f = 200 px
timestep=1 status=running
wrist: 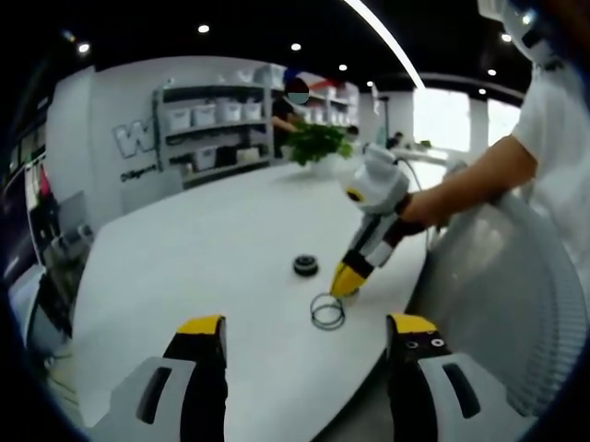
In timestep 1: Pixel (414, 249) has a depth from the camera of 0.37 m.
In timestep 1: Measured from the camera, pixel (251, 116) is 2.20 m away.
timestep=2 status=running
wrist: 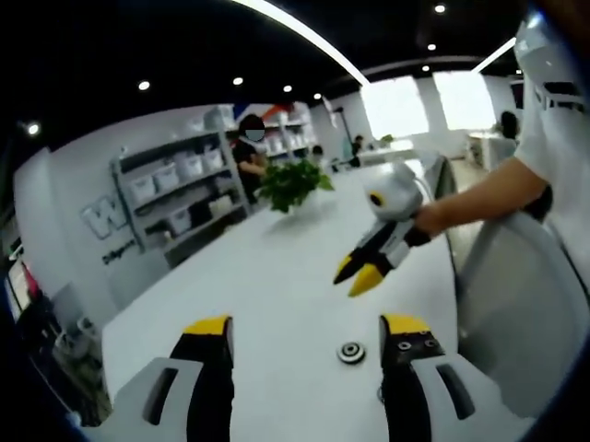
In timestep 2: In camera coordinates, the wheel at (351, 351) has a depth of 0.26 m.
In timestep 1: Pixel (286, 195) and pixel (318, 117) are 3.34 m apart.
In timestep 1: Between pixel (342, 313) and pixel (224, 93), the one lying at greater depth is pixel (224, 93).
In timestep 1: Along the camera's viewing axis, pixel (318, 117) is 3.38 m out.
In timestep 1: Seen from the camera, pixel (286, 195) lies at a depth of 0.74 m.
